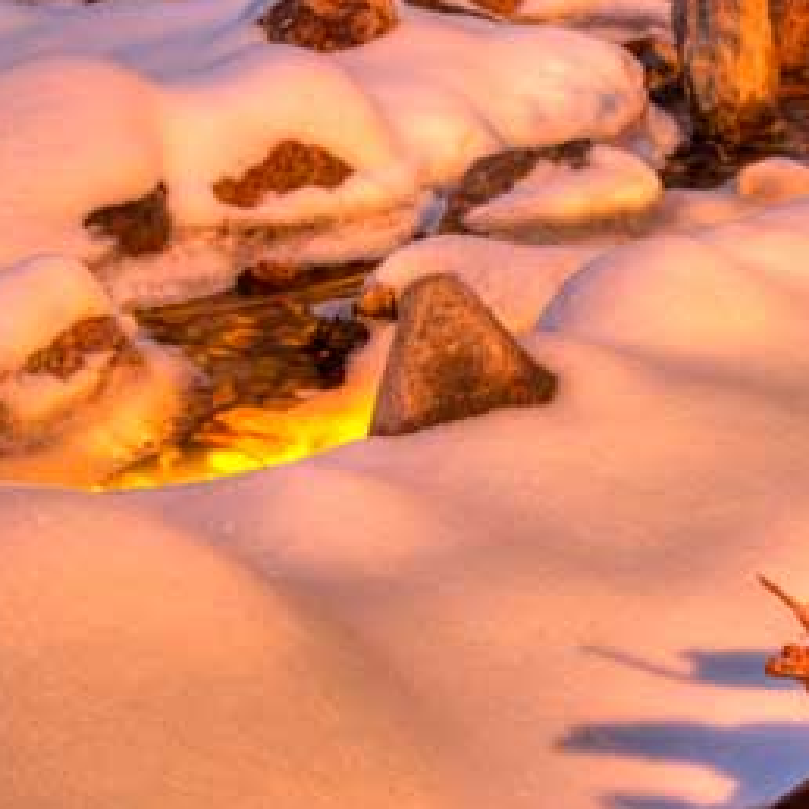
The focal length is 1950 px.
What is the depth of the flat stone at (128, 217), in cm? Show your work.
Opposite edges: (83, 227), (168, 193)
True size ≈ 25.0 cm
Size in the image = √((168 - 83)² + (227 - 193)²) = 92 px
Distance from the camera = focal length × true size / size in the image = 1950 × 25.0 / 92 = 529.9 cm
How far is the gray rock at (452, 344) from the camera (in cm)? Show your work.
Opposite edges: (379, 382), (559, 382)
True size ≈ 32.9 cm
Size in the image = 559 - 379 = 180 px
Distance from the camera = focal length × true size / size in the image = 1950 × 32.9 / 180 = 356.4 cm
